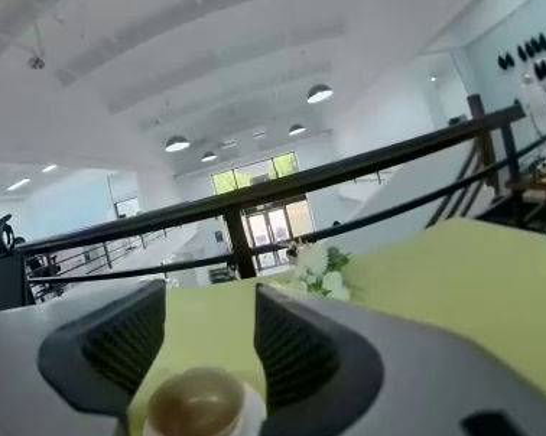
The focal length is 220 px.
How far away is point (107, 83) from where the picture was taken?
9.006 feet

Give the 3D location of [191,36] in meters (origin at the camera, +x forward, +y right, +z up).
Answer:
(2.615, -1.155, 2.928)

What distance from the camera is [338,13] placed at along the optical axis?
2.98 metres

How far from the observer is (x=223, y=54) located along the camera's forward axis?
3299 mm

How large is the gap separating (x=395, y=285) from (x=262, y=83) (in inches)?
204.59

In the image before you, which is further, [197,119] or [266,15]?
[197,119]

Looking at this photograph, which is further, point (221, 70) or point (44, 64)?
point (221, 70)

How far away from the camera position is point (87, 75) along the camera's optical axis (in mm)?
2332

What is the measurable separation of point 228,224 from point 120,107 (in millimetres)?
4686

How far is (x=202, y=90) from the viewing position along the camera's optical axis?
13.382 ft

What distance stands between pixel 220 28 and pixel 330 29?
2.16 metres

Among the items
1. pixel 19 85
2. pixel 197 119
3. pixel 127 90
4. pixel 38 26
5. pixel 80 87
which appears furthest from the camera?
pixel 197 119

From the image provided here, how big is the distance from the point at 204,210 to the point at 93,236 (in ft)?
1.75

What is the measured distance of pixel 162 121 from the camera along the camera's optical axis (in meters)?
4.59

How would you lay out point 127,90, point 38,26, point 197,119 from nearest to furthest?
point 38,26 < point 127,90 < point 197,119

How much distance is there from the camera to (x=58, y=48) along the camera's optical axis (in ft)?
4.91

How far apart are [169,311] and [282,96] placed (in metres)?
5.77

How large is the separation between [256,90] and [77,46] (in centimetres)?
390.2

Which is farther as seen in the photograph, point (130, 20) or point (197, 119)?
point (197, 119)

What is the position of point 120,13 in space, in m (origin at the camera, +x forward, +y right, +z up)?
(1.619, -1.834, 2.695)

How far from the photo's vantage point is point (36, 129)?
190.7 centimetres

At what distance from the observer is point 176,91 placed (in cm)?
378.2

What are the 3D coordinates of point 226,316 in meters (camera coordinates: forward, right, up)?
(0.474, -0.096, -0.224)
